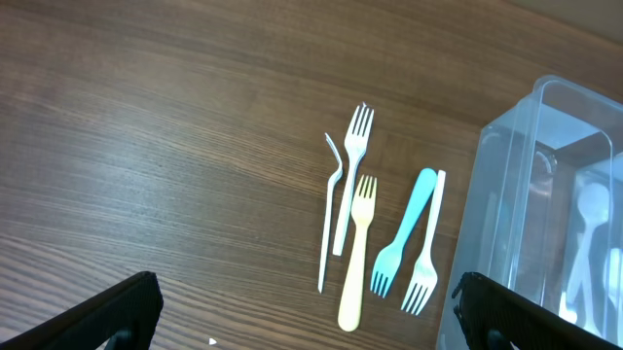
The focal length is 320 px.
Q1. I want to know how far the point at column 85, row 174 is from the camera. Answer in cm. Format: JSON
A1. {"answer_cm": 31.1}

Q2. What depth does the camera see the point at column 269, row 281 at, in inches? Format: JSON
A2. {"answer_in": 12.3}

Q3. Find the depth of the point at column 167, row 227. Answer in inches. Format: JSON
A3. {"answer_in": 12.2}

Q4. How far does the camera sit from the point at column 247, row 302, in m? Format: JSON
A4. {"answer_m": 0.303}

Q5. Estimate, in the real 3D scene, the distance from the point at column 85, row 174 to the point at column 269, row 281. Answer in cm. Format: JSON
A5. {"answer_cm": 21.1}

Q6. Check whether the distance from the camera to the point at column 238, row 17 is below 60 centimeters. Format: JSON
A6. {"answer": true}

